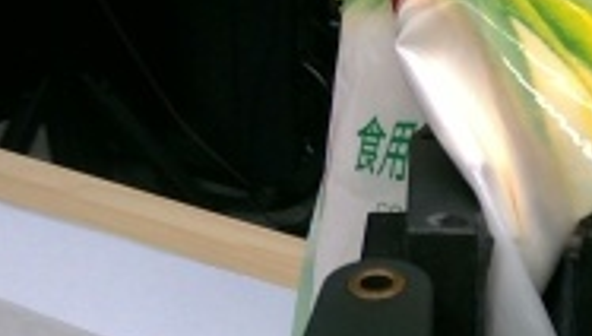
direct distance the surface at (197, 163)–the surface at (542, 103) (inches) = 57.5
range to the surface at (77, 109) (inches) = 57.7
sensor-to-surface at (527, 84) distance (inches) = 3.6
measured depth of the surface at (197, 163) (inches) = 60.3
